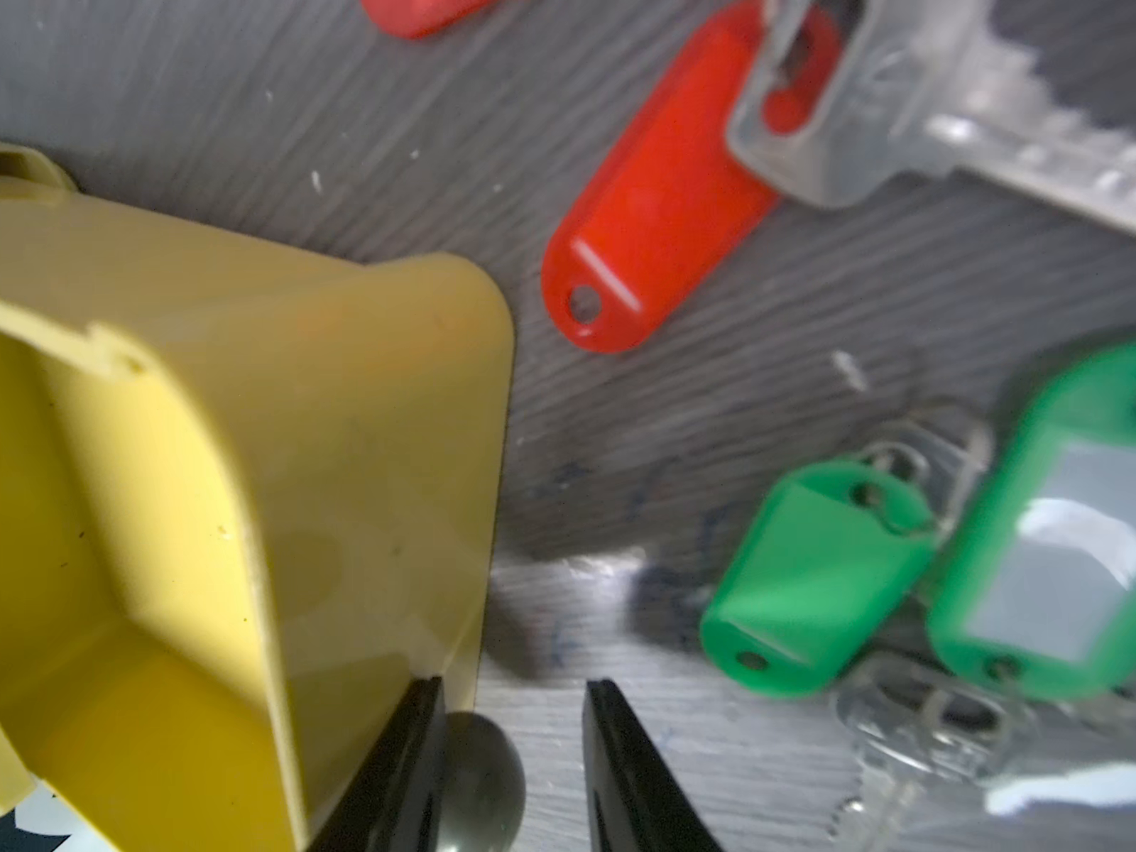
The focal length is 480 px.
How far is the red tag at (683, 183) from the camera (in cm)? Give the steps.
Physical size ~ 2.2 cm
Edges: (619, 138), (750, 231)
Size in the image = sqrt((750 - 619)**2 + (231 - 138)**2) = 161 px
Distance from the camera = focal length * physical size / size in the image = 480 * 2.2 / 161 = 6.6 cm
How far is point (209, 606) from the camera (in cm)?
19.5
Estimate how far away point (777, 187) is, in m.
0.061
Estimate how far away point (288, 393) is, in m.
0.053
